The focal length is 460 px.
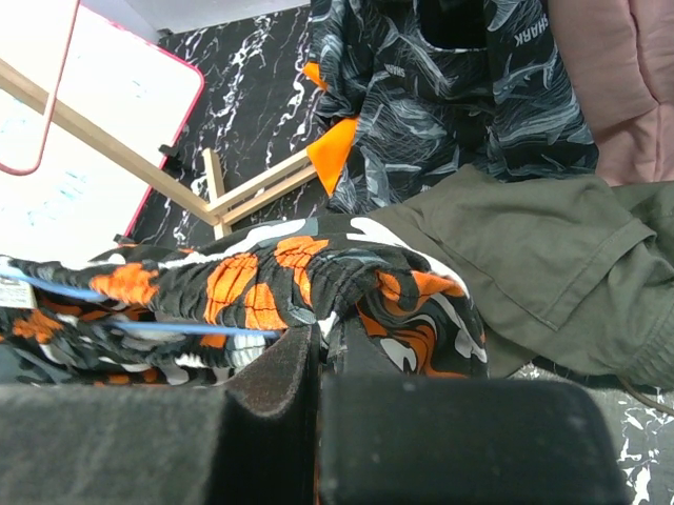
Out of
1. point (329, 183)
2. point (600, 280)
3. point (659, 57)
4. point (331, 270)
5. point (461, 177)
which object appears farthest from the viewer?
point (329, 183)

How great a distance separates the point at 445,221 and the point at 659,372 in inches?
7.92

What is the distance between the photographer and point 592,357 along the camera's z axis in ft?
1.152

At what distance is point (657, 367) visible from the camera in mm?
323

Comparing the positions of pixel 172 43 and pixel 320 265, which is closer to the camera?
pixel 320 265

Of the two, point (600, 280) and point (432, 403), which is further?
point (600, 280)

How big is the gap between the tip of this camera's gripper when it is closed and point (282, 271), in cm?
2.2

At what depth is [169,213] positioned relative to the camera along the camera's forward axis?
0.719 metres

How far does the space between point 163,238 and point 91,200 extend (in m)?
0.115

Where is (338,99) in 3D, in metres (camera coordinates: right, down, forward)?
(0.002, -0.188, 0.563)

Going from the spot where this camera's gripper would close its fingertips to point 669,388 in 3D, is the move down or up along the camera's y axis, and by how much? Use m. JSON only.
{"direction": "down", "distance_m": 0.093}

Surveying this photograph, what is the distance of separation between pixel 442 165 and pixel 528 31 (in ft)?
0.788

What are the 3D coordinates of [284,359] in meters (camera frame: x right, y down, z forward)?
(-0.010, 0.022, 0.092)

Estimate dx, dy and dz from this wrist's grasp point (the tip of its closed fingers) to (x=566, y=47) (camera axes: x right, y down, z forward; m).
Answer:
(0.153, -0.154, 0.145)

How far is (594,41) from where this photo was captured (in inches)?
11.23

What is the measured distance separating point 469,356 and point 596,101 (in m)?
0.259

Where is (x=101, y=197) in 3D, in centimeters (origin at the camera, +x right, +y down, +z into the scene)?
(-34.9, -8.2, 68.8)

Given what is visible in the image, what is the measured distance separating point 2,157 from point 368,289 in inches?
28.05

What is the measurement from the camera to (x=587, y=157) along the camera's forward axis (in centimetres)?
37.4

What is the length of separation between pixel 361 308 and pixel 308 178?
478mm

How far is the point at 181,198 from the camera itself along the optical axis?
57.1cm

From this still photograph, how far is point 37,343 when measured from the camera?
0.223m

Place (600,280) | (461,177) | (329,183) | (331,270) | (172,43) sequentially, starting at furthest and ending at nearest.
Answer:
(172,43) → (329,183) → (461,177) → (600,280) → (331,270)

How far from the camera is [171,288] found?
18.4cm

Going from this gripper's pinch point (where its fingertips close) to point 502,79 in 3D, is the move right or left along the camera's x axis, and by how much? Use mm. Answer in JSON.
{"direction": "right", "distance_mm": 111}

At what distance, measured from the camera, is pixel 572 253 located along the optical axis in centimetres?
34.6

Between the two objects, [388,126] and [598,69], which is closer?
[598,69]
